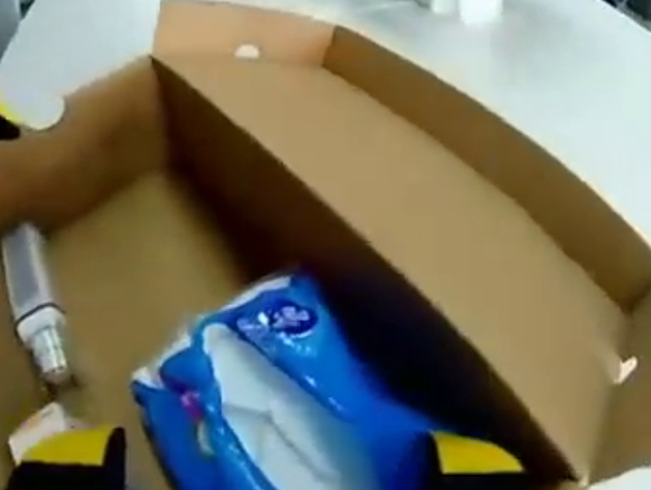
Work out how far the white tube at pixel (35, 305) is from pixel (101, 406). 6.5 cm
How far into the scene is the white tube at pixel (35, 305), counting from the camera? 17.6 cm
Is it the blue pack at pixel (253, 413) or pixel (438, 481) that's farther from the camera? The blue pack at pixel (253, 413)
